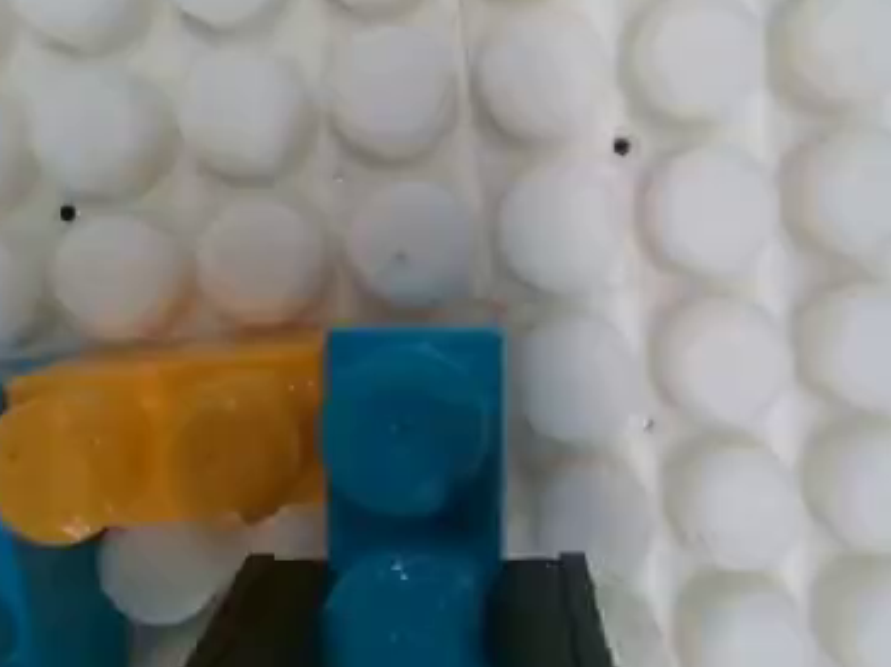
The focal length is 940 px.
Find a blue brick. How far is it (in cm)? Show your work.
Position in the image: (409, 602)
Edges: (324, 605), (489, 605)
Size in pixels = 489 - 324 = 165 px
Actual size ≈ 2.3 cm
Depth = focal length × actual size / size in pixels = 940 × 2.3 / 165 = 13.1 cm
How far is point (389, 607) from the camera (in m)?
0.128
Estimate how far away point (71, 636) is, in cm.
18.9
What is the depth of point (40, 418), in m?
0.160
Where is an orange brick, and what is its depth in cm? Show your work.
Position in the image: (156, 435)
Edges: (144, 350), (163, 521)
Size in pixels = √((163 - 144)² + (521 - 350)²) = 172 px
Actual size ≈ 3.3 cm
Depth = focal length × actual size / size in pixels = 940 × 3.3 / 172 = 18.0 cm
